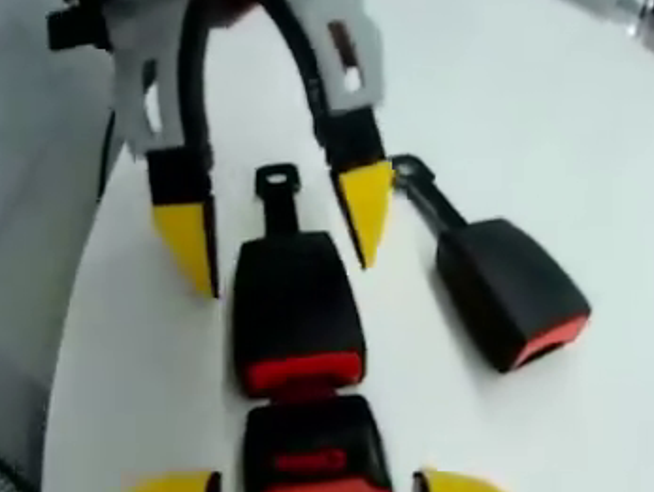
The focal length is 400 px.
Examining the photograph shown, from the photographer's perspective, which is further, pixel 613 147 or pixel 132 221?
pixel 613 147

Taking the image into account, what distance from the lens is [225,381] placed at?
16.7cm

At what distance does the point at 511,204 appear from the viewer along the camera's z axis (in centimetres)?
25.1

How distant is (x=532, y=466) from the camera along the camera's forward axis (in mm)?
138

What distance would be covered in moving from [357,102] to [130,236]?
0.546 ft

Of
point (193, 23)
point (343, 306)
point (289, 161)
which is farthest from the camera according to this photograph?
point (289, 161)

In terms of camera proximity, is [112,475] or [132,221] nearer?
[112,475]

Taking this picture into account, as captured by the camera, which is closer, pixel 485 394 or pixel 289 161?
pixel 485 394

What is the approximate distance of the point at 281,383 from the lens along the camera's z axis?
14.5cm

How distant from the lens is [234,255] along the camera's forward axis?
0.217m

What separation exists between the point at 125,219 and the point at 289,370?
167mm

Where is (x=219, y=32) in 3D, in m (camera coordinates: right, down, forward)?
(-0.152, -0.324, 0.522)

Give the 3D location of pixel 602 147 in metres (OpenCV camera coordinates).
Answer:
(0.275, -0.107, 0.323)

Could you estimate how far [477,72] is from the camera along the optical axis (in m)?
0.414

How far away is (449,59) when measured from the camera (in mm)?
437

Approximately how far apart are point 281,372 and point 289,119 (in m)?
0.234

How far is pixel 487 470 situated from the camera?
13.9 cm

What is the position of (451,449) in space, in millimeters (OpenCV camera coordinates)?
(54, 83, 146)

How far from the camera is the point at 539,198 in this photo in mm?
257

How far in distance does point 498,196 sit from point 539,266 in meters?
0.097

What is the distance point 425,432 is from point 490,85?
37.6 cm

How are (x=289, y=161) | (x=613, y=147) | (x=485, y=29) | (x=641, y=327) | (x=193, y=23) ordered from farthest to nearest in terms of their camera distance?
1. (x=485, y=29)
2. (x=613, y=147)
3. (x=289, y=161)
4. (x=641, y=327)
5. (x=193, y=23)

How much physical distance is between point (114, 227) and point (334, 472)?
0.207 m
